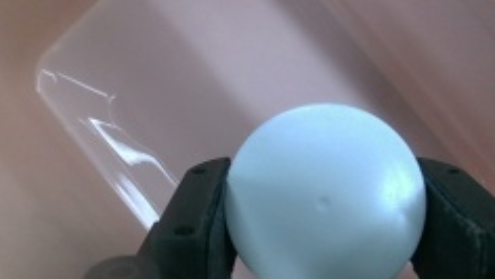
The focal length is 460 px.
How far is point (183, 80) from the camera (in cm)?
23.2
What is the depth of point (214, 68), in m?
0.230
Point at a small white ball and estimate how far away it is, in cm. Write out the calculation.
Position in the image: (326, 196)
Opposite edges: (225, 204), (424, 204)
Span in pixels = 424 − 225 = 199 px
Actual span ≈ 4.0 cm
Depth = focal length × actual span ÷ span in pixels = 460 × 4.0 ÷ 199 = 9.2 cm
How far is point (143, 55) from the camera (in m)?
0.234
